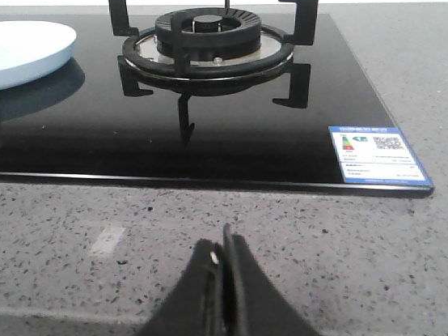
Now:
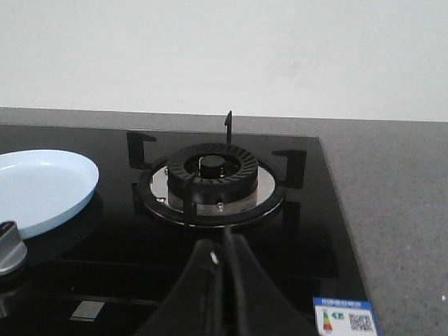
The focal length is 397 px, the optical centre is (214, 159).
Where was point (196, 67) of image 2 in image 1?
out of view
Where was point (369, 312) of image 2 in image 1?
[397, 135]
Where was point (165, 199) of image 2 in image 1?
[154, 59]
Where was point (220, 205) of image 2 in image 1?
[217, 60]
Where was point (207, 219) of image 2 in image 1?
[203, 69]
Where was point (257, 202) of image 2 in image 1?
[261, 57]
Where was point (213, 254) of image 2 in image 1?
on the gripper
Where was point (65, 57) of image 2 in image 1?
out of view
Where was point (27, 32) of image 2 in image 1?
out of view
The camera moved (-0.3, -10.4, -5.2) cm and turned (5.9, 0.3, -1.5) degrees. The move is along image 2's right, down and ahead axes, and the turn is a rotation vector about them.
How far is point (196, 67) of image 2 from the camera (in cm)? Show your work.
In image 1: out of view, so can't triangulate
Depth: about 70.8 cm
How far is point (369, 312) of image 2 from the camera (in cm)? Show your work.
In image 1: (397, 135)
Lens distortion: small
Without the rotation = (397, 135) rotated by (-5.9, -0.3, 1.5) degrees = (394, 181)
Parallax in y = 181 - 312 = -131 px
Pixels from centre = 181 - 159 = 22 px
Depth = (focal length * move down - pixels from centre * move ahead) / parallax = (397 * (-10.4) - 22 * (-5.2)) / (-131) = (-4128.8 - (-114.4)) / (-131) = -4014.4 / (-131) = 30.6 cm
